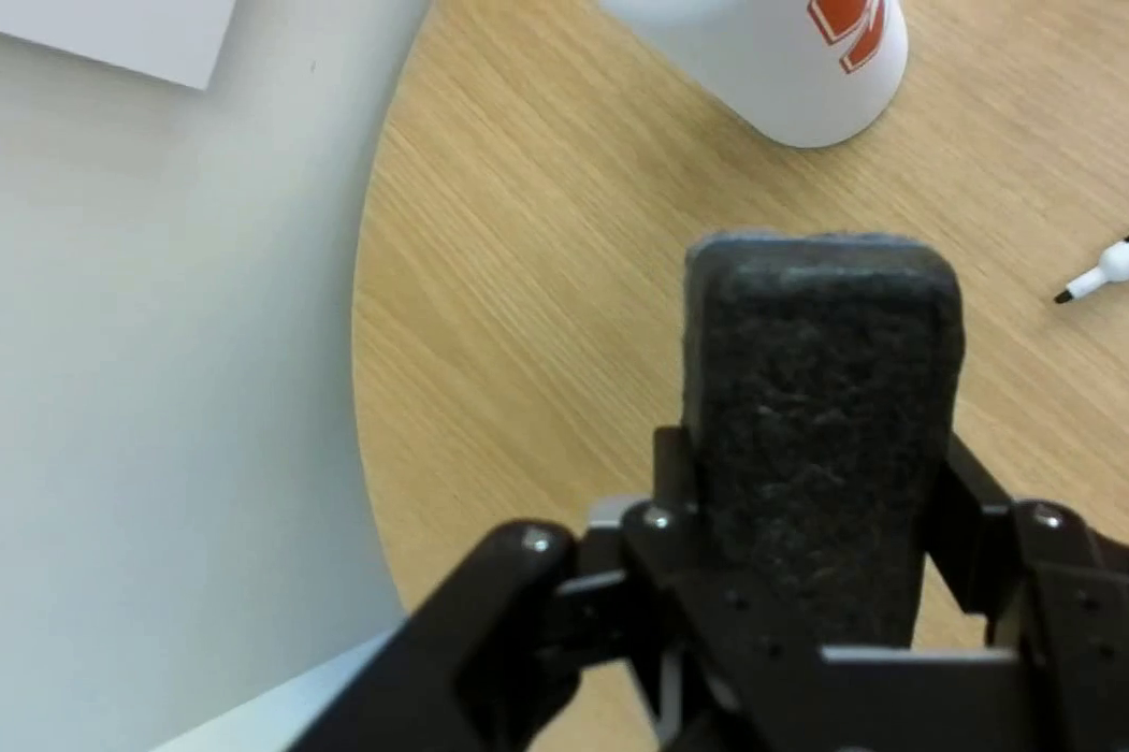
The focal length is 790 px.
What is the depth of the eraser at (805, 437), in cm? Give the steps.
Actual size ≈ 4.8 cm
Endpoints: (687, 435), (949, 441)
Size in the image = √((949 − 687)² + (441 − 435)²) = 262 px
Distance from the camera = focal length × actual size / size in the image = 790 × 4.8 / 262 = 14.5 cm
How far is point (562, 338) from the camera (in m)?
0.487
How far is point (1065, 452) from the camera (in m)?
0.384
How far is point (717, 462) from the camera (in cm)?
14.3
